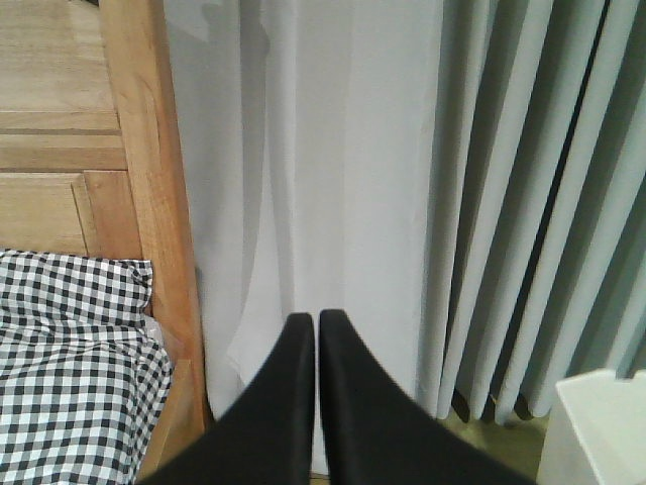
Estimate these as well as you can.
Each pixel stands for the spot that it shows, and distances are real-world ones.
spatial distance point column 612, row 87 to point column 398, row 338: 56.2 cm
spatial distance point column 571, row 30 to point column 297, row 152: 48.7 cm
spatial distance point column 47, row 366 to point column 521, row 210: 82.7 cm
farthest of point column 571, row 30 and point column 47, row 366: Point column 571, row 30
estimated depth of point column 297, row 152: 76.1 cm
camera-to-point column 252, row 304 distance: 90.8 cm
